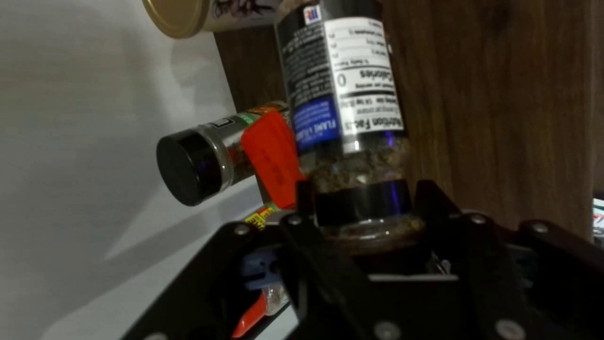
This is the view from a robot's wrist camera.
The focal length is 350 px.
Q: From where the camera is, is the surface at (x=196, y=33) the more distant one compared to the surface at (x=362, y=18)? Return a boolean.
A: True
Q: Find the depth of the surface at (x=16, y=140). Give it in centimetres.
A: 32.3 centimeters.
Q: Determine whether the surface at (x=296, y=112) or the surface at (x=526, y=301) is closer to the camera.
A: The surface at (x=526, y=301).
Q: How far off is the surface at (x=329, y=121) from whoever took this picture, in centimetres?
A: 13.8 centimeters.
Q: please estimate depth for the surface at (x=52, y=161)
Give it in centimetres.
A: 34.5 centimeters.
